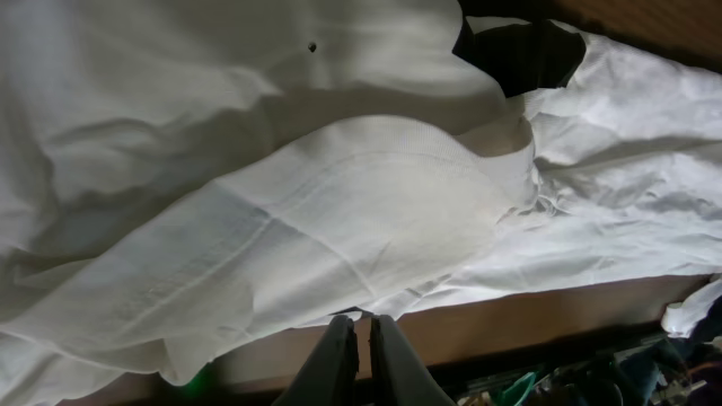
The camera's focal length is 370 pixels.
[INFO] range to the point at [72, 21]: 9 cm
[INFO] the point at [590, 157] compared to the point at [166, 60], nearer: the point at [166, 60]
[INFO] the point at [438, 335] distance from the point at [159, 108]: 28 cm
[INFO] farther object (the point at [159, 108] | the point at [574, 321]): the point at [574, 321]
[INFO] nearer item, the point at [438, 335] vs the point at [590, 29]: the point at [590, 29]
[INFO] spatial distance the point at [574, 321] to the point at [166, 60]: 47 cm
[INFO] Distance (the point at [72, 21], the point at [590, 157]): 21 cm
